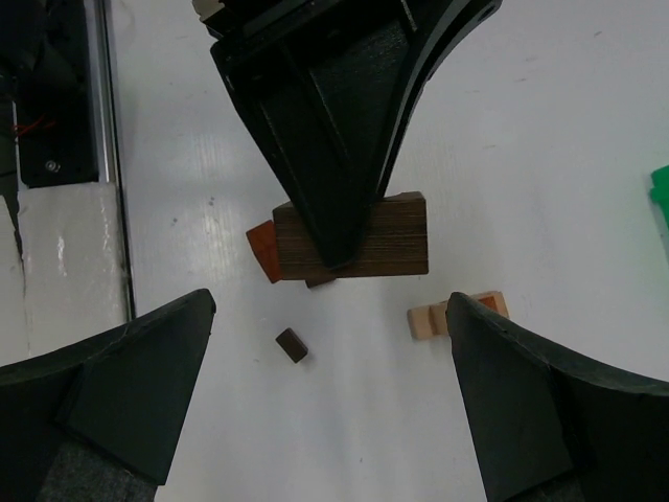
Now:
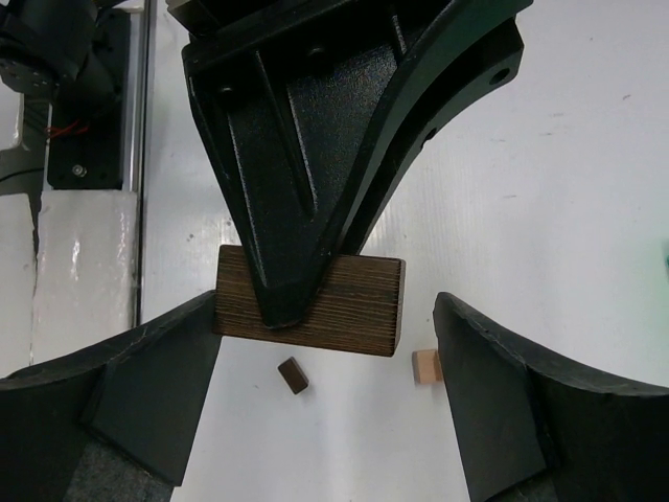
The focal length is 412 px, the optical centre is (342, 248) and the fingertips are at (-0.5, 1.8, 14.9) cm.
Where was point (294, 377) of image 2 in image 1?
[292, 346]
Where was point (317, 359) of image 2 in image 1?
[316, 325]
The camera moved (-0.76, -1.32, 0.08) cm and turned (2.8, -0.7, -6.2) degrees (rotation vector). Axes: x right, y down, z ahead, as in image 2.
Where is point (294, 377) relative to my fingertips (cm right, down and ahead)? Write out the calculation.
In image 1: (292, 346)
Lens distortion: small
Corrected for the turn = (292, 346) rotated by (-2.8, 0.7, 6.2) degrees = (285, 362)
Parallax in y = 362 − 377 = -15 px
Pixels from centre = 362 − 248 = 114 px
Depth = (focal length × move down − pixels from centre × move ahead) ÷ parallax = (412 × (-1.32) − 114 × 0.08) ÷ (-15) = (-543.84 − 9.12) ÷ (-15) = -552.96 ÷ (-15) = 36.9 cm
Right of the camera = (x − centre x) × depth ÷ focal length = (294 − 342) × 36.9 ÷ 412 = -4.3 cm
Down from the camera = (y − centre y) × depth ÷ focal length = (377 − 248) × 36.9 ÷ 412 = 11.6 cm
From the fingertips = (right, down, depth) − fingertips = (-4.3, 11.6, 36.9) − (-0.5, 1.8, 14.9) = (-3.8, 9.8, 22.0) cm
Would closing now pinch that exact spot? no
